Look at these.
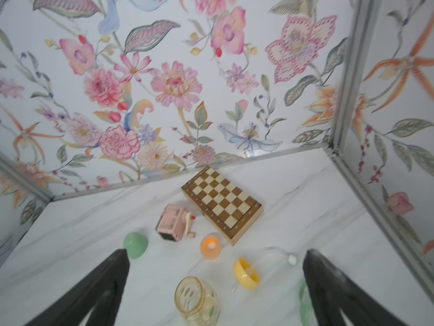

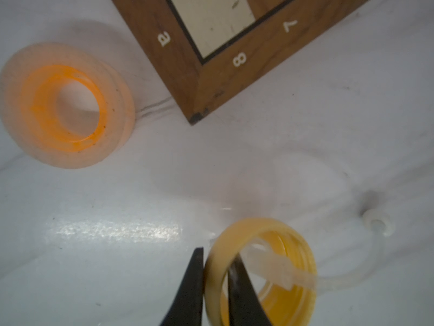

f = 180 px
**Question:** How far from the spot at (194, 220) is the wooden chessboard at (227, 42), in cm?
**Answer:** Around 9.9 cm.

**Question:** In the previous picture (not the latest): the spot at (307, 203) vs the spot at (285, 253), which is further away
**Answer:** I'd go with the spot at (307, 203).

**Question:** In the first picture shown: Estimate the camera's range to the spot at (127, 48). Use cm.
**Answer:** Looks like 46.6 cm.

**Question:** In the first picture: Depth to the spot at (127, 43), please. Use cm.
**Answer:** Looks like 45.8 cm.

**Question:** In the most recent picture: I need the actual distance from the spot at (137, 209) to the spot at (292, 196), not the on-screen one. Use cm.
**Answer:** Just about 10.8 cm.

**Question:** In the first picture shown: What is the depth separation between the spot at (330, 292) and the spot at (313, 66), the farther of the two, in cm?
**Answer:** About 42.7 cm.

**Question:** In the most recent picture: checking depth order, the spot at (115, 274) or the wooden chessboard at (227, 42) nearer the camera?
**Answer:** That's the wooden chessboard at (227, 42).

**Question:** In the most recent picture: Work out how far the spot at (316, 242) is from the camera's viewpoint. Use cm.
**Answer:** 14.8 cm.

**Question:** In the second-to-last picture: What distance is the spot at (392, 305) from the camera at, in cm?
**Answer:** About 33.5 cm from the camera.

